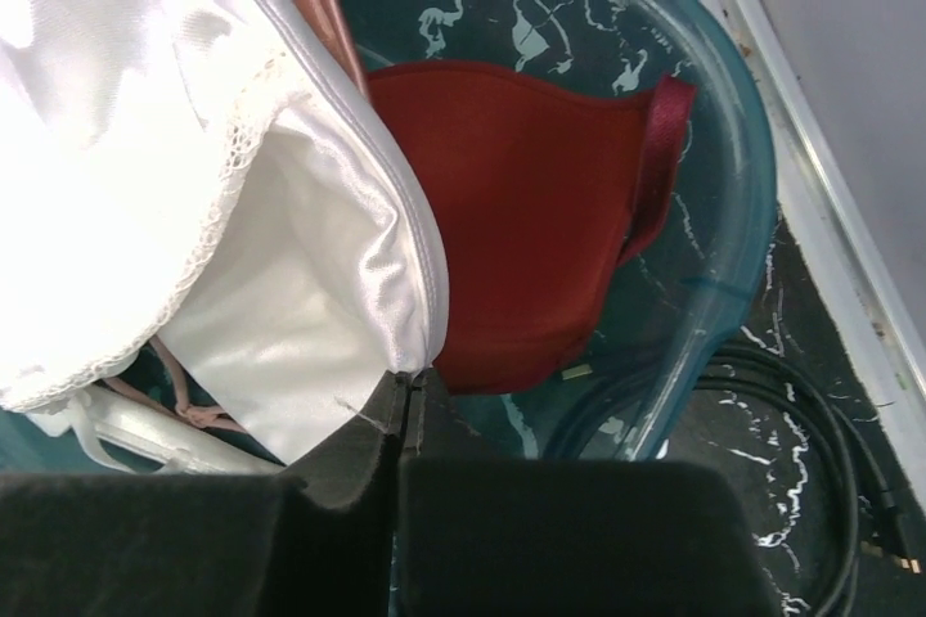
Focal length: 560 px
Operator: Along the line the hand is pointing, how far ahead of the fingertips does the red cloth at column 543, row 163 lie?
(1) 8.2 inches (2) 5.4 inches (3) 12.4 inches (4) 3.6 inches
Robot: 4
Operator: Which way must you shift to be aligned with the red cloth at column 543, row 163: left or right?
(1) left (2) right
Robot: 2
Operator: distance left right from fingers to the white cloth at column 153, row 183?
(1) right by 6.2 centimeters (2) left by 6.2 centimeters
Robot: 2
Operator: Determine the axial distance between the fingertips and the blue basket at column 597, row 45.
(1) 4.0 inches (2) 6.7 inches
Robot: 2
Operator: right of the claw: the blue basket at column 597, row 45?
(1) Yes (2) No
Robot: 1
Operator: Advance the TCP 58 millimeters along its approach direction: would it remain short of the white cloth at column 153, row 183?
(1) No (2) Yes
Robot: 1
